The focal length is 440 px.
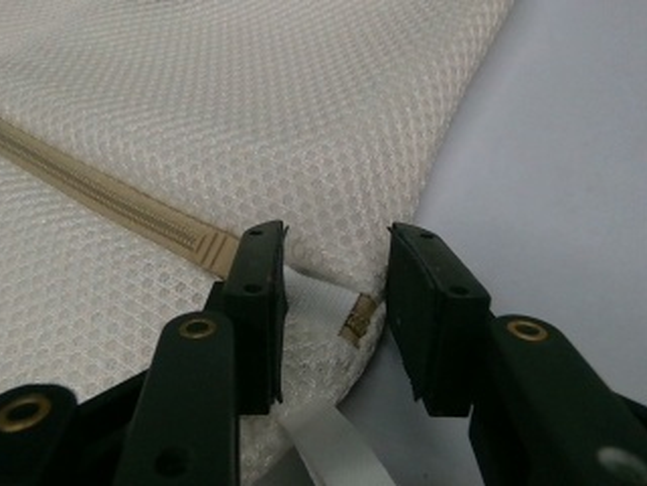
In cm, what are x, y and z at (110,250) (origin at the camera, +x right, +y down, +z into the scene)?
(-5.8, 0.2, 11.5)

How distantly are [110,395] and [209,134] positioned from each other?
0.305 feet

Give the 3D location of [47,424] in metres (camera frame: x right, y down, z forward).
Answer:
(-0.034, 0.022, 0.052)

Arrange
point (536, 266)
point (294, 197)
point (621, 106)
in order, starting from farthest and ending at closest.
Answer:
point (621, 106), point (536, 266), point (294, 197)

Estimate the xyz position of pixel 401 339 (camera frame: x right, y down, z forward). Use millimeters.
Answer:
(16, 19, 90)

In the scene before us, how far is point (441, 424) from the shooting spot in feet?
0.36

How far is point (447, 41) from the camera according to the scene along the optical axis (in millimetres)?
146

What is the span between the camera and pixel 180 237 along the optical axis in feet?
0.38

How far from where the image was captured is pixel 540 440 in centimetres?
5.2

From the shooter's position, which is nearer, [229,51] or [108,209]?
[108,209]

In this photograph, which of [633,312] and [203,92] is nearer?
[633,312]

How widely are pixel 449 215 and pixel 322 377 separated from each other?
0.07 m

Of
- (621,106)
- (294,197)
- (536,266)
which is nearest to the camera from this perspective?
(294,197)

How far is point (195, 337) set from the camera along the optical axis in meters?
0.07

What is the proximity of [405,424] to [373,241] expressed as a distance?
46 millimetres

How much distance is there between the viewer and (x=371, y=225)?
0.352 ft

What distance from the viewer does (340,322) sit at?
0.10 metres

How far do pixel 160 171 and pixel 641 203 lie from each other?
0.14 m

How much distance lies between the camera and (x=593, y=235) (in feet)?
0.43

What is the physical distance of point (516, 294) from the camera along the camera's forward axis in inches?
4.98

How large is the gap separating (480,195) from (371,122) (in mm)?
46

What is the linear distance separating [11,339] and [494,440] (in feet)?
0.34
